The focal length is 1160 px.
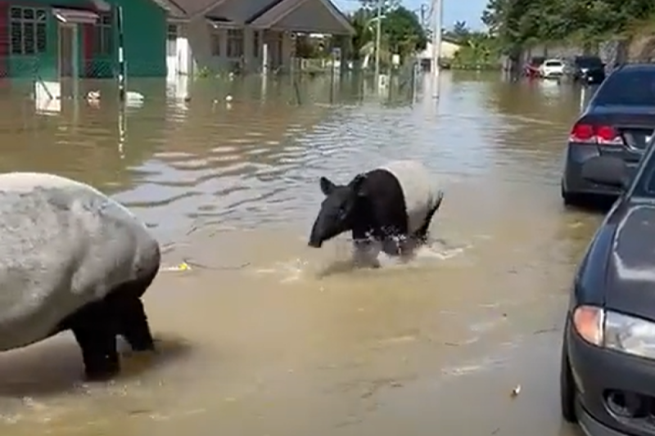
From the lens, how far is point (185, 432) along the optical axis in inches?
231

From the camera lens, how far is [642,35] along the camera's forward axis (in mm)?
59281

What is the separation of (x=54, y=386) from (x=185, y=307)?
2.15 m

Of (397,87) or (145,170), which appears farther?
(397,87)

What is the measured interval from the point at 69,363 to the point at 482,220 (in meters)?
6.75

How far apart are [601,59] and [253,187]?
57.4 meters

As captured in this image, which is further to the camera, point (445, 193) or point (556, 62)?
point (556, 62)

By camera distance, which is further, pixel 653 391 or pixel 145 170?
pixel 145 170

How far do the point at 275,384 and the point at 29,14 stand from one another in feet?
123

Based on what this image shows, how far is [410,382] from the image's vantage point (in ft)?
22.1

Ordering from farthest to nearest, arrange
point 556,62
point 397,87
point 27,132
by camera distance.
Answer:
point 556,62 > point 397,87 > point 27,132

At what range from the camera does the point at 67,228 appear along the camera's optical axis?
241 inches

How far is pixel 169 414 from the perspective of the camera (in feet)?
20.1

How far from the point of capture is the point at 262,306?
8625mm

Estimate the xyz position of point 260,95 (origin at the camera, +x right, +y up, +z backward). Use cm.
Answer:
(-213, 392, -3700)

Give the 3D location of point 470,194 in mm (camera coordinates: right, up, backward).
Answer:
(1850, 307, -15008)

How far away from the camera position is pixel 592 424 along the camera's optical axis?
4727 mm

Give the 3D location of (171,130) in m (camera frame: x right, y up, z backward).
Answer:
(-3.06, 1.72, -22.77)

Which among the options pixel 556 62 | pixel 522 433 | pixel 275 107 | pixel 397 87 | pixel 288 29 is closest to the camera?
pixel 522 433

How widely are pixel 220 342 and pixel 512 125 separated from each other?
2134cm

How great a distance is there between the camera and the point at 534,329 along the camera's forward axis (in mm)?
7961

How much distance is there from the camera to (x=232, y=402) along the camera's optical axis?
632 cm

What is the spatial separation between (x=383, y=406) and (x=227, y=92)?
108ft
